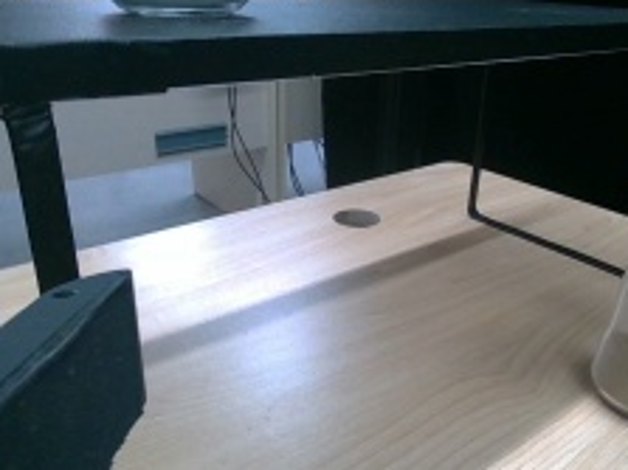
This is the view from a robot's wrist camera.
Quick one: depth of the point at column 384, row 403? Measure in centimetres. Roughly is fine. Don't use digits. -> forty-four centimetres
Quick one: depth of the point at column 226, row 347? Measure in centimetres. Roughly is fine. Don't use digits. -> fifty-two centimetres
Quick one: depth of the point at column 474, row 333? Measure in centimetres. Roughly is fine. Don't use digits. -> fifty-four centimetres
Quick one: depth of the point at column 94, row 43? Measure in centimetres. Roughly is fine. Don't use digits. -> nineteen centimetres
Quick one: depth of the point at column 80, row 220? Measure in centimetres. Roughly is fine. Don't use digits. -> two hundred twenty-nine centimetres
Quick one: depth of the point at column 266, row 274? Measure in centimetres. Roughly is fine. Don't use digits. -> sixty-five centimetres
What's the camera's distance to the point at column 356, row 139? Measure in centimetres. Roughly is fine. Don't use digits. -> one hundred seventy-five centimetres
